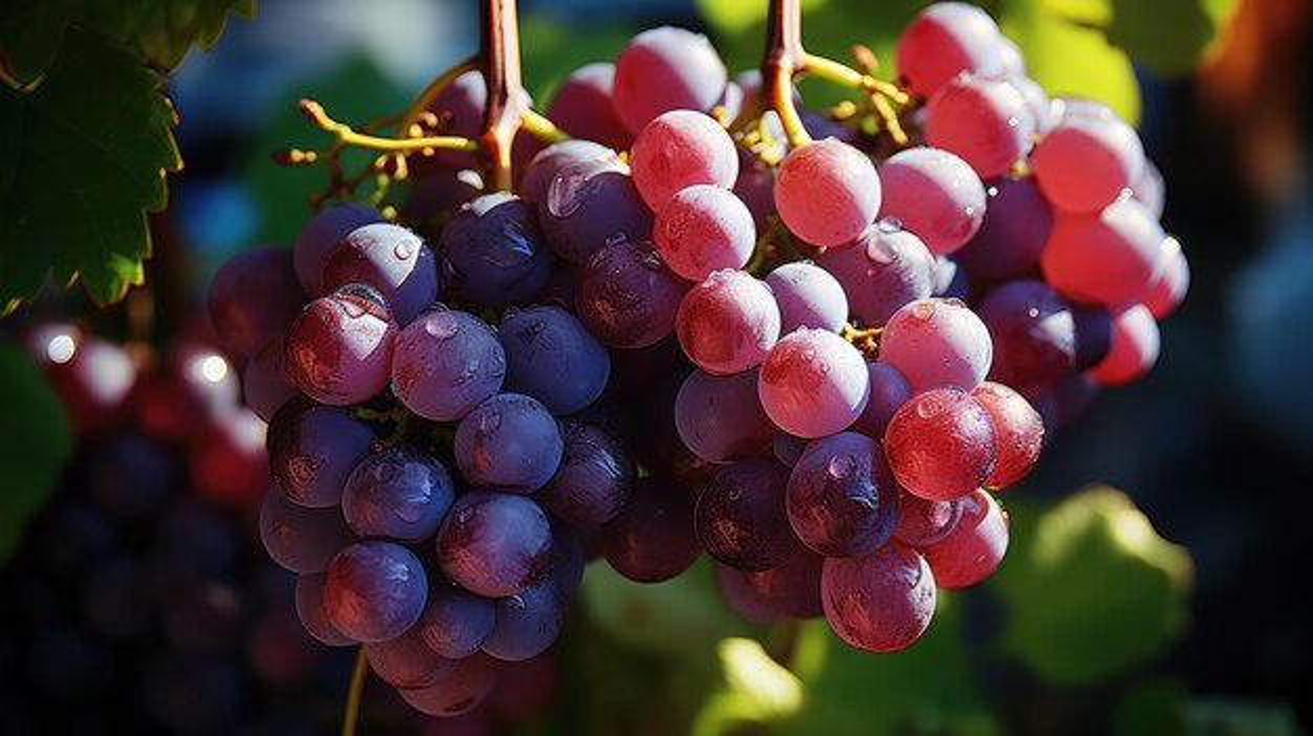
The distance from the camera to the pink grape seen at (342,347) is 39cm.
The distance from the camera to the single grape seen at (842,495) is 38cm.
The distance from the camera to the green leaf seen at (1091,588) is 64cm.
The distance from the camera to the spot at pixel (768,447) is 40cm.
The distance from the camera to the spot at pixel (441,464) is 40cm.
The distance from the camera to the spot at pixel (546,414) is 39cm.
